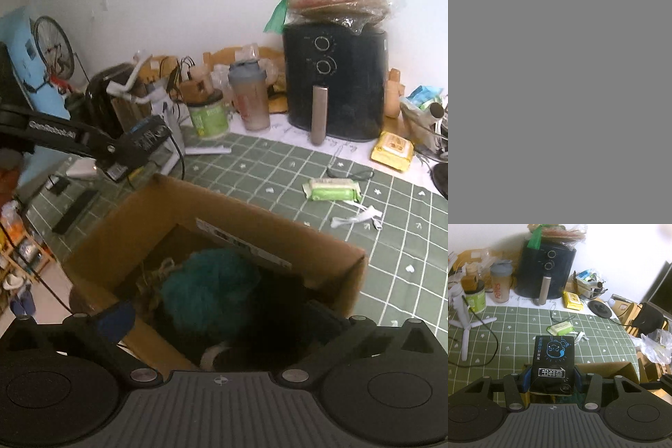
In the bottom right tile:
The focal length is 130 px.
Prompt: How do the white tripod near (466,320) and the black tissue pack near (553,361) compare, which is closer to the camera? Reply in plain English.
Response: The black tissue pack is the nearer one.

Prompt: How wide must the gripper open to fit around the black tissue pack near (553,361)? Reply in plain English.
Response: My estimate is 4.6 centimeters.

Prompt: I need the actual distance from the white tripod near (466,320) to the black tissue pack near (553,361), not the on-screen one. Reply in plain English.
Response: Estimated: 36.3 centimeters.

